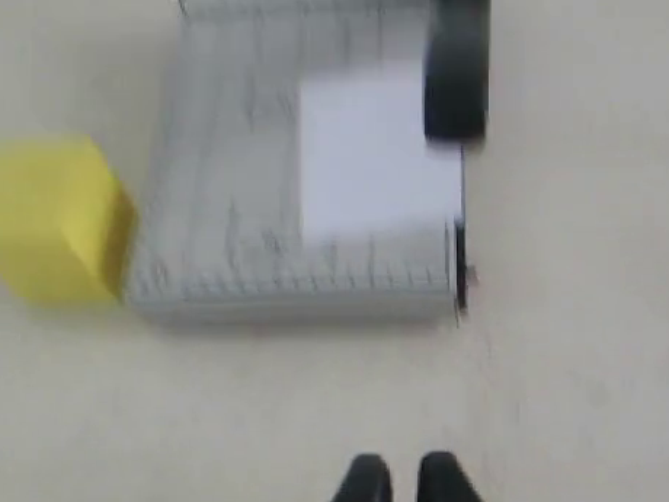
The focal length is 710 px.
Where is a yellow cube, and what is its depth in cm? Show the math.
Location: (50, 223)
Edge pixels: (49, 140), (49, 303)
Size in the image = 303 - 140 = 163 px
Real size ≈ 9.4 cm
Depth = focal length · real size / size in the image = 710 · 9.4 / 163 = 40.9 cm
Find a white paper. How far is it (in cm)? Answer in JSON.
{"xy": [373, 176], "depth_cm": 40.3}
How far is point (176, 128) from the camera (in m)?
0.44
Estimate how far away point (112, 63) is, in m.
0.53
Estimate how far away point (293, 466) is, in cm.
37.0
